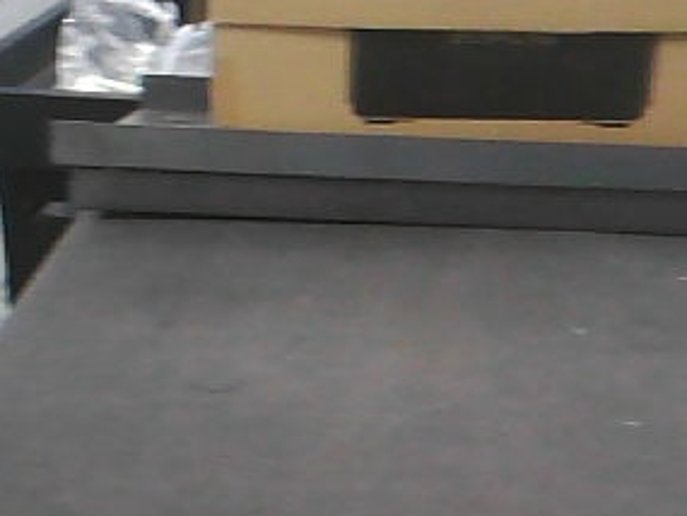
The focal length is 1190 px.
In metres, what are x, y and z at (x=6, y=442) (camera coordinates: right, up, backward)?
(-0.200, -0.109, -0.700)

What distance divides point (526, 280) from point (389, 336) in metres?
0.137

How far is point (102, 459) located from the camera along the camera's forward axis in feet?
2.244

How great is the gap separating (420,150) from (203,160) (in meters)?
0.175

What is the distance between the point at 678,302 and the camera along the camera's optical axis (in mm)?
867

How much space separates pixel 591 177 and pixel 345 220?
0.200 meters

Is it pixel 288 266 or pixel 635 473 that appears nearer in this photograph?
pixel 635 473

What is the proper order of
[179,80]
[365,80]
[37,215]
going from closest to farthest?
[365,80] → [179,80] → [37,215]

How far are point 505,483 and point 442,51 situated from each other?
0.400m

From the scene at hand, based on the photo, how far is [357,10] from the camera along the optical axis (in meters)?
0.926

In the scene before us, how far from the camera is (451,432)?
0.711 m

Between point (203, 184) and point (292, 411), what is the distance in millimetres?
301

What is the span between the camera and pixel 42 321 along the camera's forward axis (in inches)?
32.91

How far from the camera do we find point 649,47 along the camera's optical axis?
3.085ft

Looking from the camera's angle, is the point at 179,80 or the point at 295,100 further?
the point at 179,80

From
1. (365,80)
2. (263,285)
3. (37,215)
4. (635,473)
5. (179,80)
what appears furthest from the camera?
(37,215)

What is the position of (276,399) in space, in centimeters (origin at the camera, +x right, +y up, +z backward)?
(-4.2, -8.9, -74.4)

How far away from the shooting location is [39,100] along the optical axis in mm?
1350

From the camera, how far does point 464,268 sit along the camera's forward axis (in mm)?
912

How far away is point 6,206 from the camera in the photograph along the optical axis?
4.843 feet

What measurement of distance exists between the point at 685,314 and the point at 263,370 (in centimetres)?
30.6

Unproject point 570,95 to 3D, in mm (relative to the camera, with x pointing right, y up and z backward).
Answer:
(180, 129, -959)
